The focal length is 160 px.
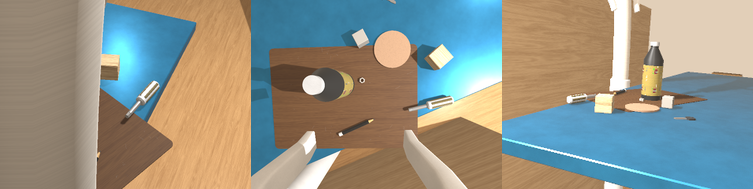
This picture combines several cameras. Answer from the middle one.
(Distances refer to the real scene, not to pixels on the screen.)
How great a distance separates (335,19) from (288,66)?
0.178m

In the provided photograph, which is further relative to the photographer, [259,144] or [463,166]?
[463,166]

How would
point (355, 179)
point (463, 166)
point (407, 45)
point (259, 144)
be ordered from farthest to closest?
point (355, 179)
point (463, 166)
point (259, 144)
point (407, 45)

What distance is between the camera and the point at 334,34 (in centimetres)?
42.3

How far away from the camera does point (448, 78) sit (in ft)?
1.375

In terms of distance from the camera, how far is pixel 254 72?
43.9 centimetres

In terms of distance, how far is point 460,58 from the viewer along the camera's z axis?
415 mm

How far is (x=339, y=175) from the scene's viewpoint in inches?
45.63

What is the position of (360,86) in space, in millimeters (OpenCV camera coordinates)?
(-43, -22, 428)

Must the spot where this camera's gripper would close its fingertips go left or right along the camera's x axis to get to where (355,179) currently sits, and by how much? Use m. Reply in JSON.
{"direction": "left", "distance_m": 0.120}

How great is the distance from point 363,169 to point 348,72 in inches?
34.28

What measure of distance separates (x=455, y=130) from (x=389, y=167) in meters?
0.494

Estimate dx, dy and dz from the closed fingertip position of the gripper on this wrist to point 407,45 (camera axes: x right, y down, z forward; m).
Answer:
(0.096, -0.171, 0.255)

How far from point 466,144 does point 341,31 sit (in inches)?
33.08

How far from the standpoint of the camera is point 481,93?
121.9 centimetres

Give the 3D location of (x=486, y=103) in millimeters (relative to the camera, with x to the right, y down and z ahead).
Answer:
(848, 71, 1223)

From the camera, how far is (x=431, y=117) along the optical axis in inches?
49.07

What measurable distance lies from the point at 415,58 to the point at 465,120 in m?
0.941

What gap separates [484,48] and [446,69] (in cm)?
10.8

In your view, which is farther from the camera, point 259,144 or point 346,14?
point 259,144

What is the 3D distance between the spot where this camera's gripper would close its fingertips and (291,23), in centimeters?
41.3

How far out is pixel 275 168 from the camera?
10.6cm

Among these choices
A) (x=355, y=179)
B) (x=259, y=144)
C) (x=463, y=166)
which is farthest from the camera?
(x=355, y=179)

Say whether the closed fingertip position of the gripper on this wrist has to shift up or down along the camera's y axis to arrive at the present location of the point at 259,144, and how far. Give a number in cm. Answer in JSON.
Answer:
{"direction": "down", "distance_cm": 9.8}

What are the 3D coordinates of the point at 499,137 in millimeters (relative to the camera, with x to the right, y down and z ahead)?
(610, 214, 792)

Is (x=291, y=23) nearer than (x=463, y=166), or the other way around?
(x=291, y=23)

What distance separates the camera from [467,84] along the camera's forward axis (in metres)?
0.418
